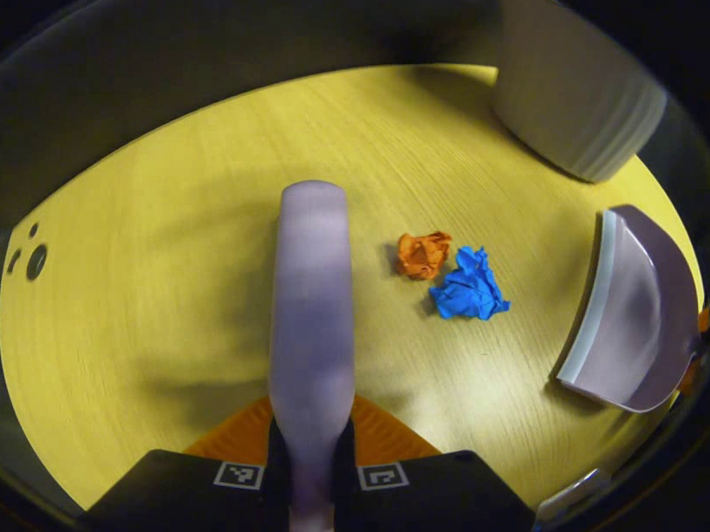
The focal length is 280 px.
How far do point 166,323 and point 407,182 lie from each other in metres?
0.218

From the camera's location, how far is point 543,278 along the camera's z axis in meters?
0.188

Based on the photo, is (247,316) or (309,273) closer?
(309,273)

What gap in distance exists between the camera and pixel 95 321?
0.494 ft

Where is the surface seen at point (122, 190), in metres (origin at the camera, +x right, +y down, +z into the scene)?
(-0.234, -0.093, 0.201)

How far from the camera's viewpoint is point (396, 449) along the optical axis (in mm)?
83

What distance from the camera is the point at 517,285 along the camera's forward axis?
0.603 feet

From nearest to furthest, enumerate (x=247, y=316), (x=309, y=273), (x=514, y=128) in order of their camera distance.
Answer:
1. (x=309, y=273)
2. (x=247, y=316)
3. (x=514, y=128)

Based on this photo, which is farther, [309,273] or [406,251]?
[406,251]

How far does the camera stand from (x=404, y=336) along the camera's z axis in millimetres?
167

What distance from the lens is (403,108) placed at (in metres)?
0.252

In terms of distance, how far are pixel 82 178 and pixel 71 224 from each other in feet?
0.277

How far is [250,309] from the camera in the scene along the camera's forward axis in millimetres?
167

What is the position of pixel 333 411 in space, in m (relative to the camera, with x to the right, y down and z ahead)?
(-0.007, 0.067, 0.099)

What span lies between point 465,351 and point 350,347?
93 mm

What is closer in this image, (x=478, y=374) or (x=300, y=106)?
(x=478, y=374)

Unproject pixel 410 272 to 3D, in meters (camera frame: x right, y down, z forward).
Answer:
(0.036, 0.005, 0.174)

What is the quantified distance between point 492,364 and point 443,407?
0.047 metres

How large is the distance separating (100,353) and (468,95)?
510 mm

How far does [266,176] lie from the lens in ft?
0.683

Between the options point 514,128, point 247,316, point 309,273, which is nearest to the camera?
point 309,273

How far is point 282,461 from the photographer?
0.076 meters

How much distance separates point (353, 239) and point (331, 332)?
92 millimetres
